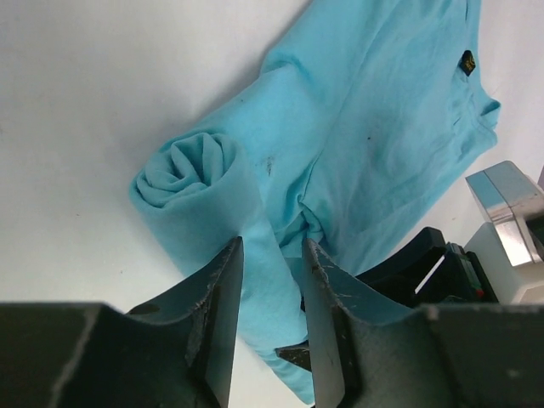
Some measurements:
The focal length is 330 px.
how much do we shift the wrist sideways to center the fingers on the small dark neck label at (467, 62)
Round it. 0.17 m right.
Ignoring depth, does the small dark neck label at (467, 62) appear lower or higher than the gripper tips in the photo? Higher.
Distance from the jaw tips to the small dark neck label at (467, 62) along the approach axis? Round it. Roughly 0.19 m.
